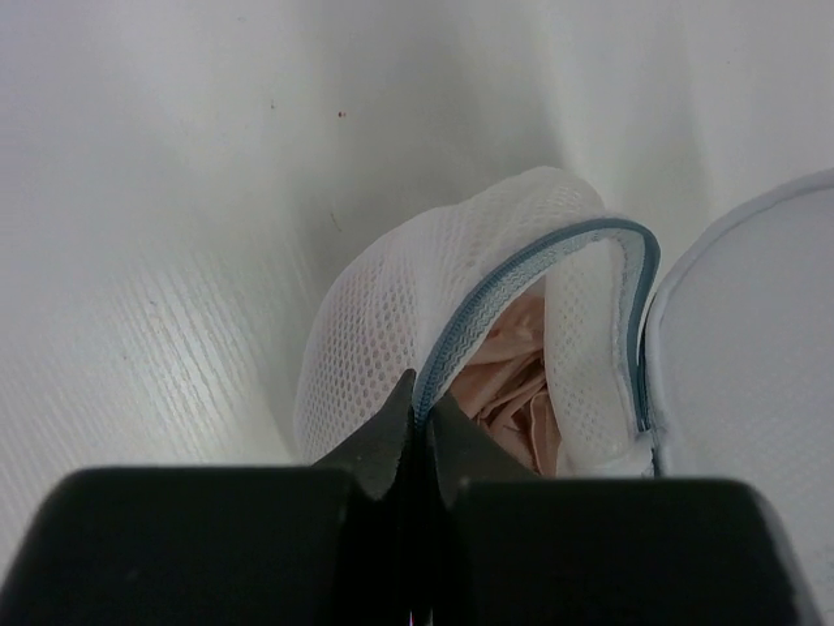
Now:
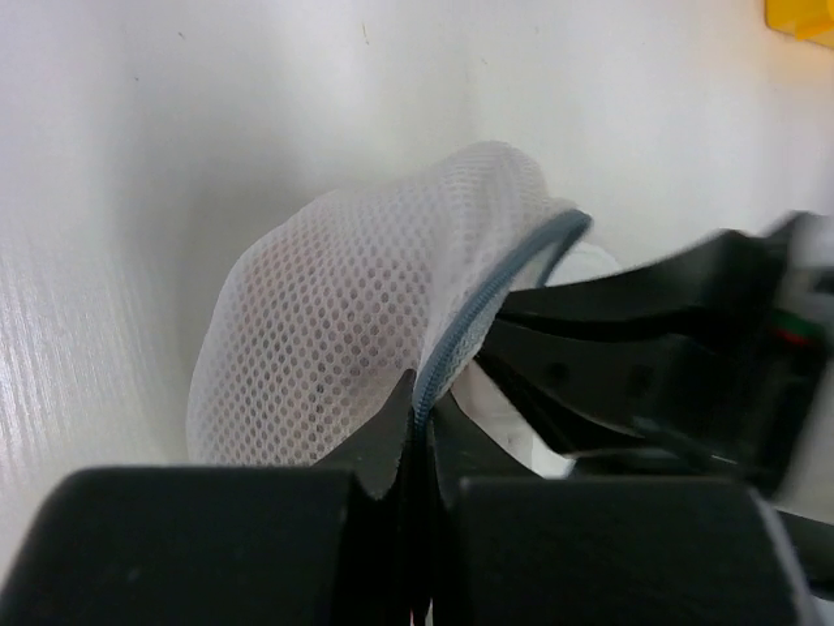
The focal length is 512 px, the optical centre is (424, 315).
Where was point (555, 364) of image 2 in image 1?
moved
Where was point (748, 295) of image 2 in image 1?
moved
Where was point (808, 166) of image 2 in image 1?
out of view
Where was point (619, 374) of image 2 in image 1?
out of view
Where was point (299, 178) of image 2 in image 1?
[290, 394]
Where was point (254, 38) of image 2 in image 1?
[218, 277]
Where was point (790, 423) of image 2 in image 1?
moved
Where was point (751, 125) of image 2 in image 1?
out of view
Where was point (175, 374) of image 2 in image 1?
hidden
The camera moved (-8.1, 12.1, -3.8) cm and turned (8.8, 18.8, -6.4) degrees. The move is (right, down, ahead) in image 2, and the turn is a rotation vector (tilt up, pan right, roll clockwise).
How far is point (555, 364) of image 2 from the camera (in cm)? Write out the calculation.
Match in image 1: it moved, so can't triangulate
Depth ~ 14.7 cm
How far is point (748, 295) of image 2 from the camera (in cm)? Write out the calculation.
Match in image 1: it moved, so can't triangulate
Depth ~ 11.4 cm
